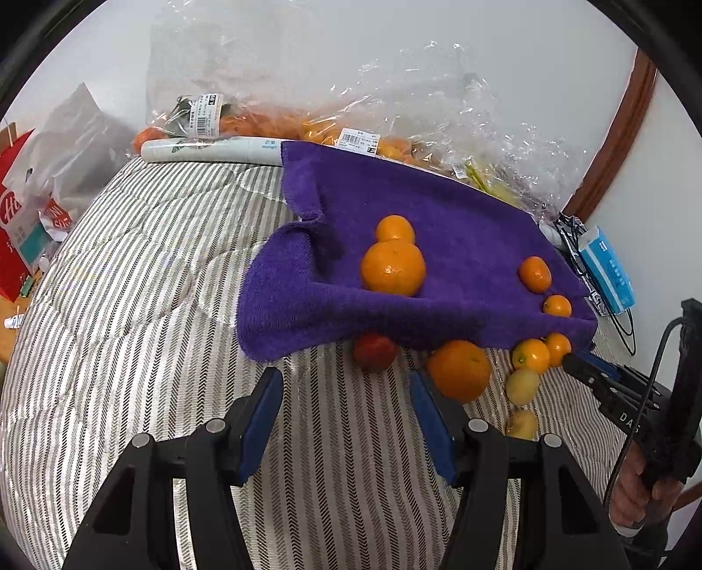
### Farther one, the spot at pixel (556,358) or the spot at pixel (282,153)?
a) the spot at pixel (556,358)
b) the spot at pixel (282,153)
b

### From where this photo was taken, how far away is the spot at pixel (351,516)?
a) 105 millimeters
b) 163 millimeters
a

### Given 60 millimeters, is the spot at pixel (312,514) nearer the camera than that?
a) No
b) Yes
a

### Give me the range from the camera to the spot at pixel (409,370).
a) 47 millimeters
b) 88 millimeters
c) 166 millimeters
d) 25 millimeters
c

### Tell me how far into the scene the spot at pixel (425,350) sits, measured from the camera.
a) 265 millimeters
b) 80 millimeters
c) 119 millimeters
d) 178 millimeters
d

